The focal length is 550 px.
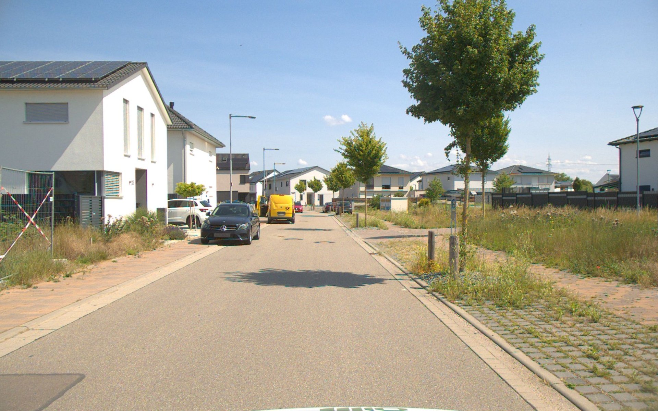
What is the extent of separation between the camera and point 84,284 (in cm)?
1006

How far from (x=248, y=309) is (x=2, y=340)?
3061 mm

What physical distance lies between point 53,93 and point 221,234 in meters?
8.30

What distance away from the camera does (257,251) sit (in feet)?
57.4

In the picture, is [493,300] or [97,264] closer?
[493,300]

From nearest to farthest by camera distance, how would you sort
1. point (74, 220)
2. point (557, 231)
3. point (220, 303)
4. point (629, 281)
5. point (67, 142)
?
point (220, 303)
point (629, 281)
point (557, 231)
point (74, 220)
point (67, 142)

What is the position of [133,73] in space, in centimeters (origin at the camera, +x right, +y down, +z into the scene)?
(-857, -525, 2362)

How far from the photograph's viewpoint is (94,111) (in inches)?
831

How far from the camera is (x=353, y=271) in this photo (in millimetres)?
12568

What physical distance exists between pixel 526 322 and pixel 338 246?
12.9m

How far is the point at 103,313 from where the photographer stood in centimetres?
768

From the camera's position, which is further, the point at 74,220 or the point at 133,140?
the point at 133,140

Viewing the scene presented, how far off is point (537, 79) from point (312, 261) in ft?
22.8

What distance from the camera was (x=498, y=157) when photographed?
24.0 m

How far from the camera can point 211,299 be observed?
8.74 meters

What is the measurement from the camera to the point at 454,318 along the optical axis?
7.55 m

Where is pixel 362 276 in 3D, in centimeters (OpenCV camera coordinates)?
(60, 149, 1162)

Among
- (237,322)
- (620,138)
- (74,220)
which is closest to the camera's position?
(237,322)

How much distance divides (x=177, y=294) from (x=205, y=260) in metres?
5.49

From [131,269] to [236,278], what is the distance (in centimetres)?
274

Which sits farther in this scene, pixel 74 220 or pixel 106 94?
pixel 106 94

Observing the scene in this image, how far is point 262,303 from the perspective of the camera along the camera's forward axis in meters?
8.45

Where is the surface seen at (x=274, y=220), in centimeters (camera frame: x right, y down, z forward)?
(-438, 127, 4035)
